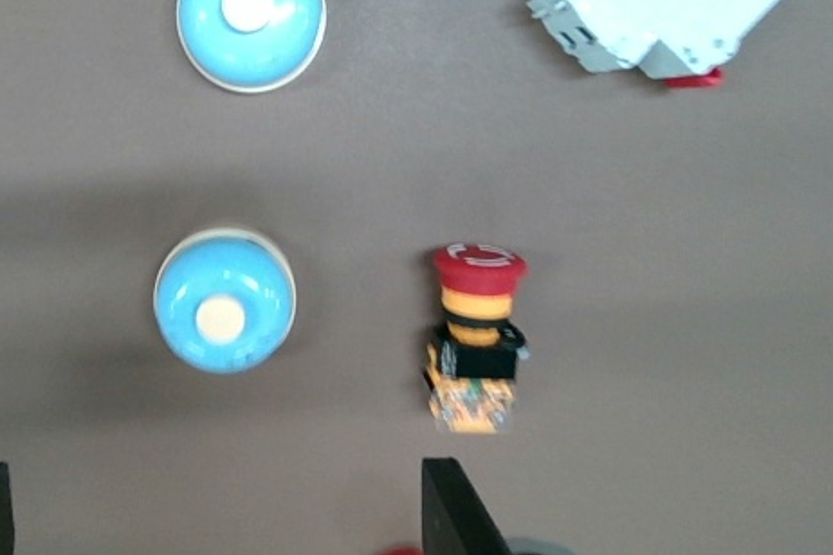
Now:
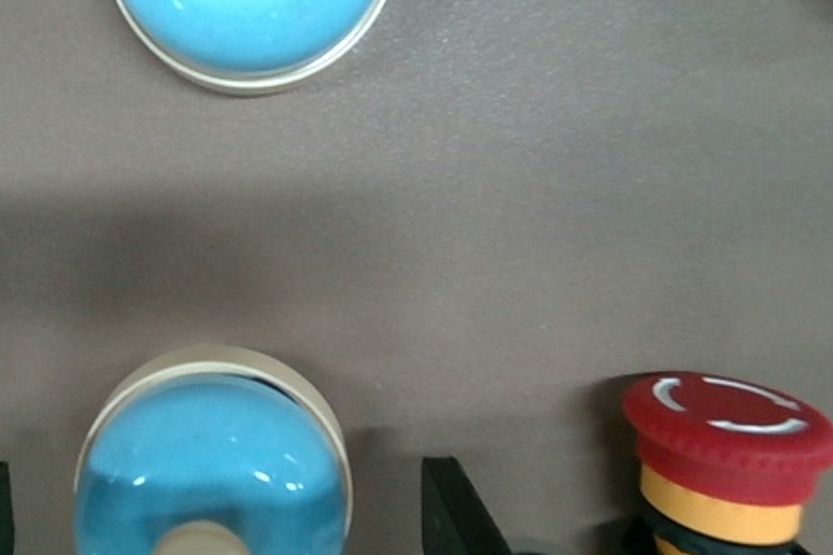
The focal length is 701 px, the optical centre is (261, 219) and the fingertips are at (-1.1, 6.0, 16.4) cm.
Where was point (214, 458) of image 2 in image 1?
[228, 272]
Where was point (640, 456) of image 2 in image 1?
[437, 280]
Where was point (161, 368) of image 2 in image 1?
[201, 232]
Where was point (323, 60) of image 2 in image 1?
[287, 78]
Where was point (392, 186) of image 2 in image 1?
[322, 143]
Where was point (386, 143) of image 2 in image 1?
[319, 121]
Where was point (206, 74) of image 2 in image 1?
[227, 84]
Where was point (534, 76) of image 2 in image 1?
[397, 88]
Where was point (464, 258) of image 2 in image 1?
[359, 183]
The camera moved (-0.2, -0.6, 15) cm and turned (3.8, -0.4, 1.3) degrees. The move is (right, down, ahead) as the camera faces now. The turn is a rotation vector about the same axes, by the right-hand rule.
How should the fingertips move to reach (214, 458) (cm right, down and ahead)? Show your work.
In image 1: (228, 272)
Lens distortion: small
With the camera's turn undone = (228, 272) rotated by (-3.8, 0.4, -1.3) degrees = (234, 320)
Parallax in y = 320 - 458 = -138 px
Pixels from centre = 320 - 219 = 101 px
Depth = (focal length * move down - pixels from centre * move ahead) / parallax = (701 * (-0.6) - 101 * 15) / (-138) = (-420.6 - 1515) / (-138) = -1935.6 / (-138) = 14.0 cm
Right of the camera = (x - centre x) * depth / focal length = (214 - 261) * 14.0 / 701 = -0.9 cm
Down from the camera = (y - centre y) * depth / focal length = (458 - 219) * 14.0 / 701 = 4.8 cm
Offset = (right, down, depth) - fingertips = (-0.9, 4.8, 14.0) - (-1.1, 6.0, 16.4) = (0.2, -1.2, -2.4) cm
Between the fingers? maybe
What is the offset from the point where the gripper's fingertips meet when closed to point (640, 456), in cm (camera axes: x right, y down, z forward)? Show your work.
In image 1: (437, 280)
Lens distortion: small
With the camera's turn undone = (437, 280) rotated by (-3.8, 0.4, -1.3) degrees = (445, 323)
Parallax in x = 445 - 640 = -195 px
Pixels from centre = 445 - 261 = 184 px
Depth = (focal length * move right - pixels from centre * move ahead) / parallax = (701 * (-0.2) - 184 * 15) / (-195) = (-140.2 - 2760) / (-195) = -2900.2 / (-195) = 14.9 cm
Right of the camera: about 8.2 cm
Down from the camera: about 5.1 cm
Offset = (right, down, depth) - fingertips = (8.2, 5.1, 14.9) - (-1.1, 6.0, 16.4) = (9.3, -0.9, -1.5) cm
Between the fingers? no
